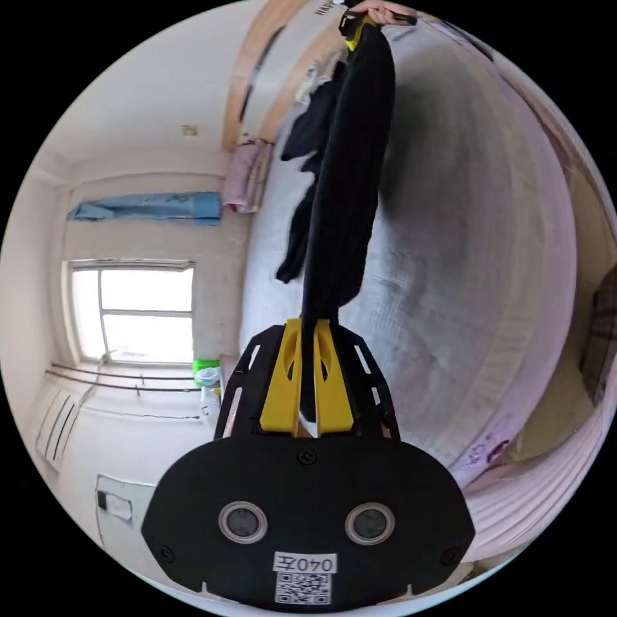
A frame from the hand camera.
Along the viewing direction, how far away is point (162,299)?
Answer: About 173.4 cm
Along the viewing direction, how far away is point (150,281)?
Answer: About 159.1 cm
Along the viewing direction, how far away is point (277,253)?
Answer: About 83.6 cm
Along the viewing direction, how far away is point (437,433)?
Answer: About 17.2 cm
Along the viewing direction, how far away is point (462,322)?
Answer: About 17.0 cm
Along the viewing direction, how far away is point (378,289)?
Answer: About 29.0 cm
